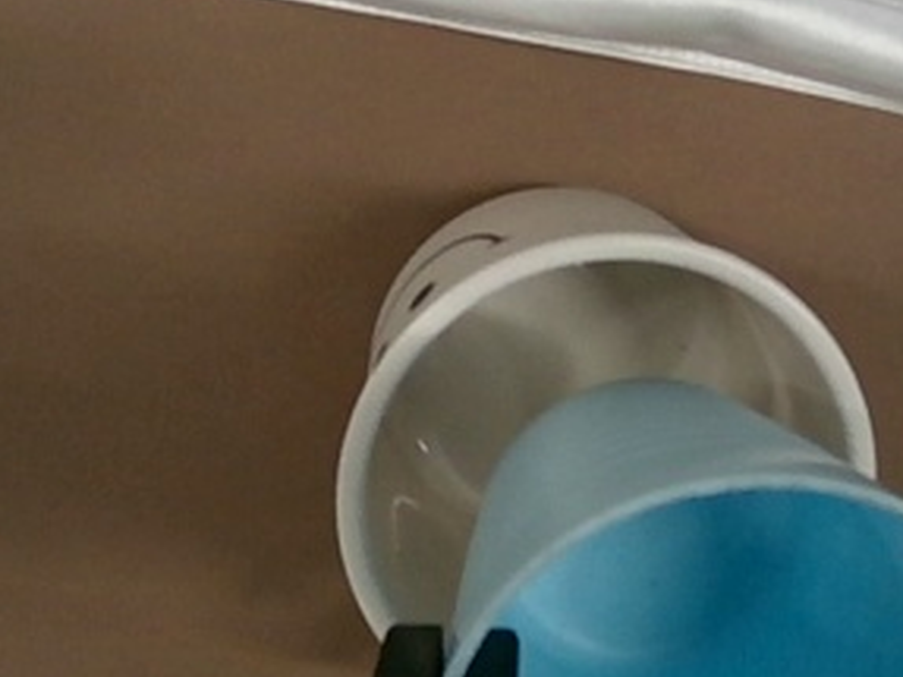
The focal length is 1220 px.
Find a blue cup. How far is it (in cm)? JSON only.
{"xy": [832, 650], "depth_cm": 19.8}
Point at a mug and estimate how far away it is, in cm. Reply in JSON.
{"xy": [596, 310], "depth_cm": 28.5}
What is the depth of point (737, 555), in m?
0.220
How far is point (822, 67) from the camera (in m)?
0.275
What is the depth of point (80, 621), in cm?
29.3
